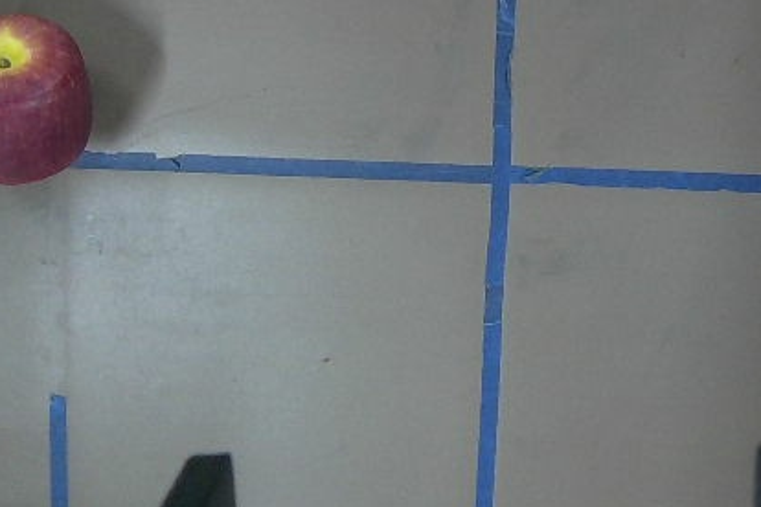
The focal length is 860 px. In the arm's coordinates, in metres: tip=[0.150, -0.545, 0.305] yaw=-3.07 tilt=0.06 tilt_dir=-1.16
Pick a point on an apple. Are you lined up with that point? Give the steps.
Apple: at (8, 92)
Going straight down, the gripper lands at: (462, 235)
Offset right in the image ≈ -0.215 m
Offset up in the image ≈ 0.082 m
Image right, in the arm's axes = (cos(yaw), sin(yaw)) = (cos(-3.07), sin(-3.07)) = (-0.997, -0.072)
Image up, in the arm's axes = (-sin(yaw), cos(yaw)) = (0.072, -0.997)
Move = offset right × image right + offset up × image up = -0.215 × (-0.997, -0.072) + 0.082 × (0.072, -0.997) = (0.220, -0.066) m
Goal = tip + move = (0.150, -0.545) + (0.220, -0.066) = (0.370, -0.611) m
Distance to move = √(0.220² + (-0.066)²) = 0.230 m
Lined up (within 0.02 m)? 0.230 ≥ 0.02, so no
